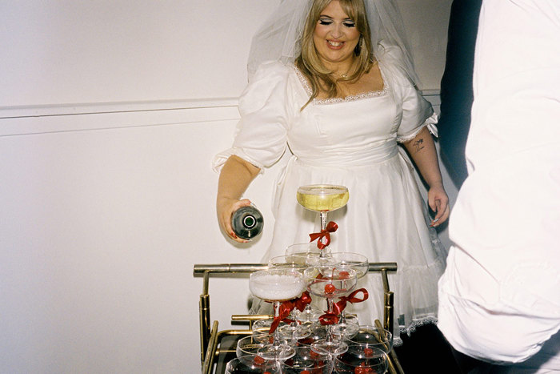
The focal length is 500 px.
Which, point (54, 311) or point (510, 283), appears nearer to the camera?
point (510, 283)

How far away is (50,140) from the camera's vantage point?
5.47 feet

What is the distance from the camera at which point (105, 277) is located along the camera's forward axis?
178 cm

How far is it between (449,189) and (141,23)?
1.33 m

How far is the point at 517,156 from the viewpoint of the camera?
1.64ft

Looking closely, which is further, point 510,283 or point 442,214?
point 442,214

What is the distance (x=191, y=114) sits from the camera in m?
1.75

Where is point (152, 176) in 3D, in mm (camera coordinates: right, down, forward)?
(-447, -36, 1764)

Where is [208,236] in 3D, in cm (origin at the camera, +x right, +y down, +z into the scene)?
(-26, 18, 184)

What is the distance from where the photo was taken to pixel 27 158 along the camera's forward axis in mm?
1657

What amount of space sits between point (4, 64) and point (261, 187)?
931 millimetres

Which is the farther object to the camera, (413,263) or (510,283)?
(413,263)

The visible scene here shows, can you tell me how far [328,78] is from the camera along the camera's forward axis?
1679mm

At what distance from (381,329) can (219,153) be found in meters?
0.86

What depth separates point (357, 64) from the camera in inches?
68.2

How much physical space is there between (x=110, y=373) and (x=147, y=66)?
1.11 m

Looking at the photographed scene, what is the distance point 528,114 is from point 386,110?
118 cm

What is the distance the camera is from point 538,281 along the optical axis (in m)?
0.50

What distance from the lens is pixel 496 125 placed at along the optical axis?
523 millimetres

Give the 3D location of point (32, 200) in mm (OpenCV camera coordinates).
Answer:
(-827, 45, 1680)

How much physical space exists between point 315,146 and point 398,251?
1.47 ft
